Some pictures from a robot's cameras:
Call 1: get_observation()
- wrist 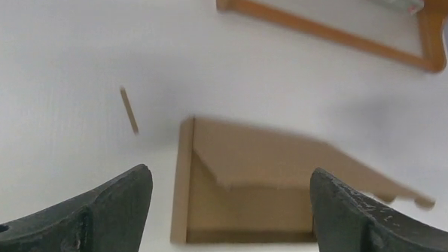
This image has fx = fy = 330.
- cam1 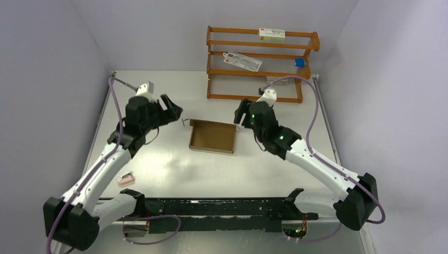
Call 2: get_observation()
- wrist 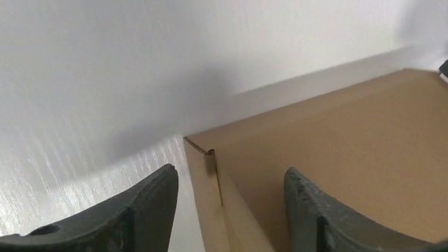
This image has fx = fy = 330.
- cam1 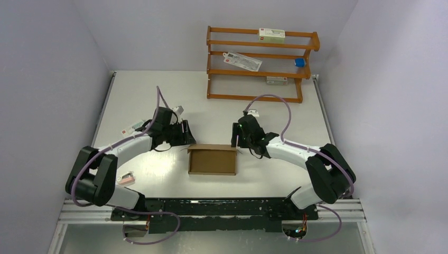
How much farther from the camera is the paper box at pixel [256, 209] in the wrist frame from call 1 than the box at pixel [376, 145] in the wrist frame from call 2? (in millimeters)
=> 214 mm.
